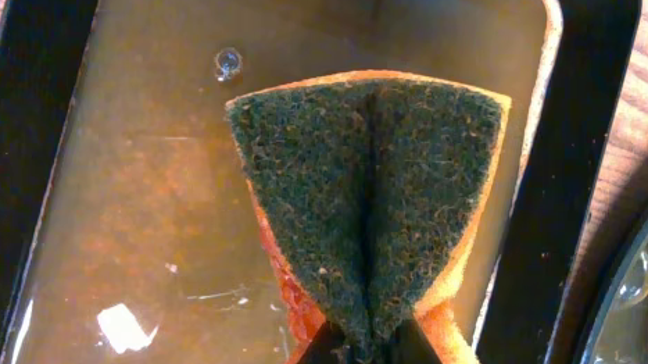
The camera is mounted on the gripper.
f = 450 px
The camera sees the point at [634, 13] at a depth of 147 millimeters.
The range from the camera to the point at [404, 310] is 81 millimeters.
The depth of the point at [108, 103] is 159 millimeters.
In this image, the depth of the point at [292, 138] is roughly 90 millimeters.
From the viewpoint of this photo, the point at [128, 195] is 163 millimeters away.
